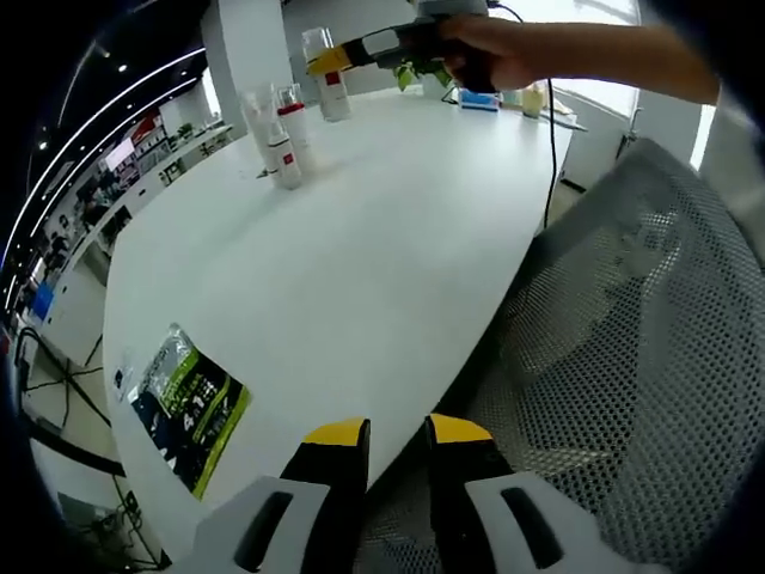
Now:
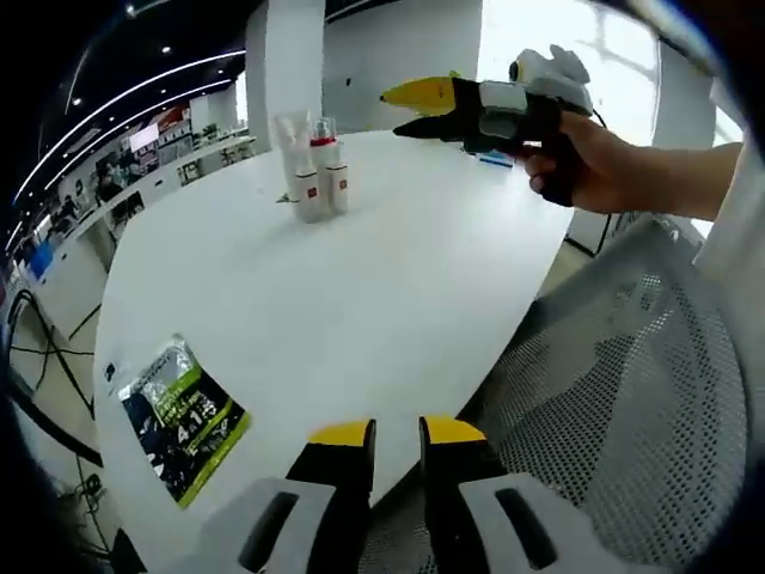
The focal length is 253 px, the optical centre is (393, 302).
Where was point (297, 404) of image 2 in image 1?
[291, 370]
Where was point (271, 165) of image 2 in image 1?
[249, 144]
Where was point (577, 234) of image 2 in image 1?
[575, 175]
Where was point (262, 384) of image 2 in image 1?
[256, 355]
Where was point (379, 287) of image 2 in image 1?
[365, 239]
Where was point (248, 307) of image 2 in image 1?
[237, 283]
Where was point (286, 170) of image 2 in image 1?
[258, 143]
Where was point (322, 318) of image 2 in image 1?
[309, 279]
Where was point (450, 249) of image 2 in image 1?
[436, 193]
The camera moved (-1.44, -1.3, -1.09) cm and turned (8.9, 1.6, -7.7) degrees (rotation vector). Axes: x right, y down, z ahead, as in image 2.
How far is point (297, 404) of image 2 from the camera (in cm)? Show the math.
Same point in image 1: (291, 370)
Lens distortion: too large to triangulate
Depth by eye ≈ 17.4 cm
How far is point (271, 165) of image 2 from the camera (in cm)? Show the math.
Same point in image 1: (249, 144)
Lens distortion: too large to triangulate
Depth by eye ≈ 67.4 cm
